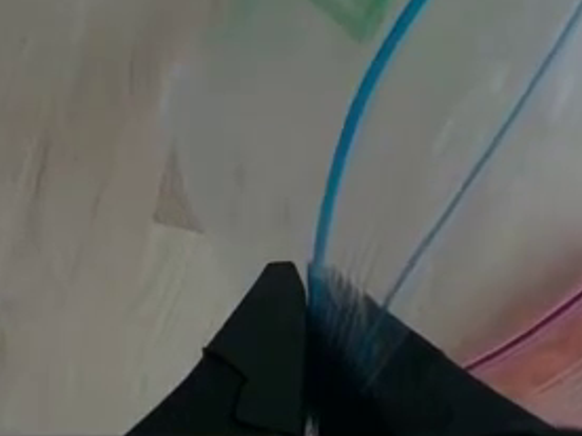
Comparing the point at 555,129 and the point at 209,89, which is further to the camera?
the point at 555,129

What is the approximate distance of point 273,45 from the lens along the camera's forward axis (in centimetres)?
23.4

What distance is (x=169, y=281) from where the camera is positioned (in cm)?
24.3

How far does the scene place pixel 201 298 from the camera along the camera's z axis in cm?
24.7

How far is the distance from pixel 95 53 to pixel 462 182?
142mm

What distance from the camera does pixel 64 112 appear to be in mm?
221

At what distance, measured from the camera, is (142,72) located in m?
0.23

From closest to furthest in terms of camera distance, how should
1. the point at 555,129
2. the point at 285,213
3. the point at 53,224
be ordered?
the point at 53,224
the point at 285,213
the point at 555,129

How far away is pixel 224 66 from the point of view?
23.1 centimetres

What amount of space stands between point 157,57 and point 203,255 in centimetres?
7.1

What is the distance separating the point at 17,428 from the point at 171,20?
153 millimetres

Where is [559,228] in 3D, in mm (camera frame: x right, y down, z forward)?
(104, 4, 279)

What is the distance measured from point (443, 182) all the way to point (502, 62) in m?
0.05

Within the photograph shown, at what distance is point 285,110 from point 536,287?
0.12m

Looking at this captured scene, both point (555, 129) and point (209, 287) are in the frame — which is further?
point (555, 129)

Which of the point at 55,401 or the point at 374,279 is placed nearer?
the point at 55,401

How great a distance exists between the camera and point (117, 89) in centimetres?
22.4

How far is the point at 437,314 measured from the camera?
0.27 m

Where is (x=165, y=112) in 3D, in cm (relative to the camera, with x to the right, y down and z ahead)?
(-4.3, -3.6, 23.0)

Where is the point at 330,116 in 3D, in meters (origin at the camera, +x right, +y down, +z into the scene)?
(0.013, -0.036, 0.245)

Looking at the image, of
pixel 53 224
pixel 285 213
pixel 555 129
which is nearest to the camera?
pixel 53 224

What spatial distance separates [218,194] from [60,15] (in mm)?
81

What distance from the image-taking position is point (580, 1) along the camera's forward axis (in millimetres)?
260
